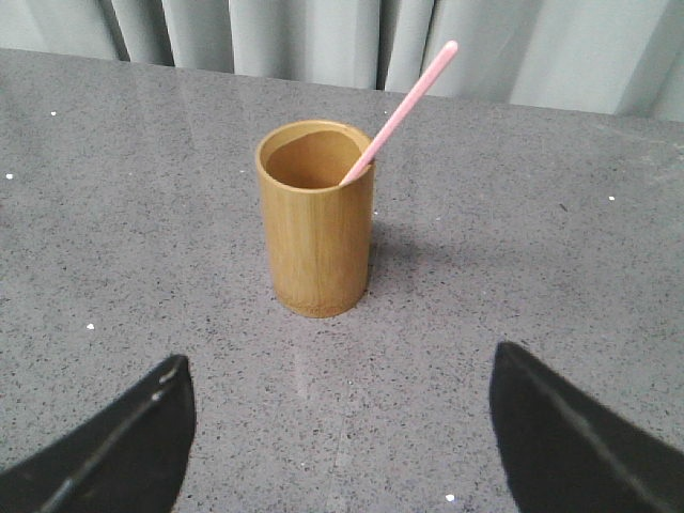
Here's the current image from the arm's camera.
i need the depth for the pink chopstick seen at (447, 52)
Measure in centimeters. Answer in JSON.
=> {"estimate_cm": 27.6}
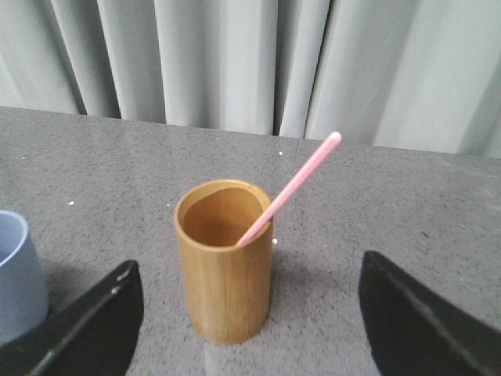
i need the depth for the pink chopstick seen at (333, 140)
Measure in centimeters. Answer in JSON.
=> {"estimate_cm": 24.1}
